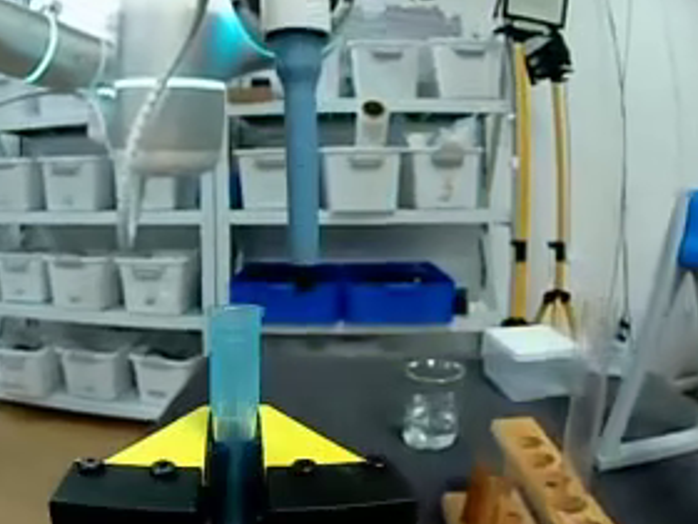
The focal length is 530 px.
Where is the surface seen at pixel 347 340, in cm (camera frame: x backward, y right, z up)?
(-222.7, 0.0, -33.2)

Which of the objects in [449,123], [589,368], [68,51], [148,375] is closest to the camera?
[589,368]

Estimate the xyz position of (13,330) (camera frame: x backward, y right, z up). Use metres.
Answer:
(-2.285, -1.689, -0.387)

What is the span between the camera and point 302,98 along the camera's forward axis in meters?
0.17

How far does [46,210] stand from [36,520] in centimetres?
130.1

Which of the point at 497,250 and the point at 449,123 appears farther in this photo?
the point at 497,250

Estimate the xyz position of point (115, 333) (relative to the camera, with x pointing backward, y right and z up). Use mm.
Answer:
(-2231, -1054, -341)

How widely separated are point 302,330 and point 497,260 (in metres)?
1.05

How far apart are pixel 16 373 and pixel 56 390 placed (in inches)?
8.06

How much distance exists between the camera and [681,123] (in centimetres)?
248.2

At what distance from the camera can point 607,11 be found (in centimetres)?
240.6

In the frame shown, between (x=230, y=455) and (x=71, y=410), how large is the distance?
2497 mm

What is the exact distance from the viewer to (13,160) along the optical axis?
190.0 centimetres

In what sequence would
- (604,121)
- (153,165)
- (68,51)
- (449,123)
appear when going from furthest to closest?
(604,121) > (449,123) > (68,51) > (153,165)

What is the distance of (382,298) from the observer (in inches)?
76.37

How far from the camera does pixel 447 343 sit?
90.72 inches

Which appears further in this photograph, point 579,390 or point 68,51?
point 68,51

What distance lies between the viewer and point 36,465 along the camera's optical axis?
5.391ft

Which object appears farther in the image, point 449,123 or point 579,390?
point 449,123

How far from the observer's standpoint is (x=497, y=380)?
70.9 centimetres

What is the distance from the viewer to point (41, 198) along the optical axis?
2.02 m

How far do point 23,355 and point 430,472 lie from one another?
209.2 cm

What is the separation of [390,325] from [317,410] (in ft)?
4.39
